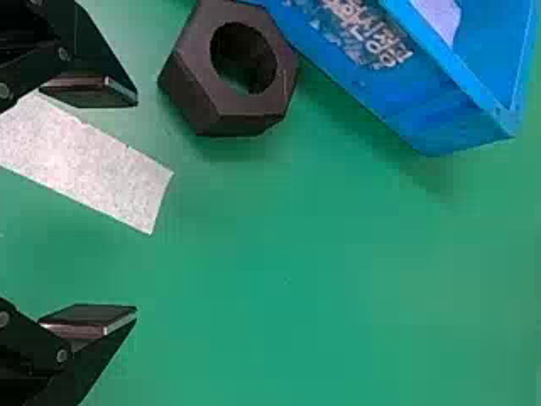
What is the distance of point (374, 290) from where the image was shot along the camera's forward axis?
0.353 metres

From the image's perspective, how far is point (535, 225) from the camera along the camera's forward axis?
504 mm

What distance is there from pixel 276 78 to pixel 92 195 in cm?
15.1

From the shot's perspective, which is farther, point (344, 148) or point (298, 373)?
point (344, 148)

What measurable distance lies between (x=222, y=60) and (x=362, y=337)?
10.98 inches

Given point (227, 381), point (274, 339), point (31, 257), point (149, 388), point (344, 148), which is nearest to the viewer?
point (31, 257)

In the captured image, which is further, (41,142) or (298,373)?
(298,373)

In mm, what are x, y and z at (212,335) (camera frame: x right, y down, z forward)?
(-43, 100, 277)

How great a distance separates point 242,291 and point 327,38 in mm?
234

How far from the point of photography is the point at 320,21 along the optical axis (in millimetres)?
312

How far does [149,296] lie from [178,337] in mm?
36

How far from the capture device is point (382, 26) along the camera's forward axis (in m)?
0.288

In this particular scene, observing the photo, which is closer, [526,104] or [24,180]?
[24,180]

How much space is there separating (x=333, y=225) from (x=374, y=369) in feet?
0.481

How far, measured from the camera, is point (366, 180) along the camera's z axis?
362 mm

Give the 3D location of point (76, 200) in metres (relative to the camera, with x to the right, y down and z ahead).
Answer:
(-0.125, -0.002, 0.247)

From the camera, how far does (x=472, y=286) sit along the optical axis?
42.5 cm

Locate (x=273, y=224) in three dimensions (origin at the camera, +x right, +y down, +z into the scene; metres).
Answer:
(0.003, 0.018, 0.310)

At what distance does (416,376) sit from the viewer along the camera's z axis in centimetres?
36.9

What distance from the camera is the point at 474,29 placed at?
1.363 ft

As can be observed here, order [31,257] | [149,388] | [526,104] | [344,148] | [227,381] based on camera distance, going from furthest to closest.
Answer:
1. [526,104]
2. [344,148]
3. [227,381]
4. [149,388]
5. [31,257]

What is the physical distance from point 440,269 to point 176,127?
0.318 meters

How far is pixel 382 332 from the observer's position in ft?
1.160
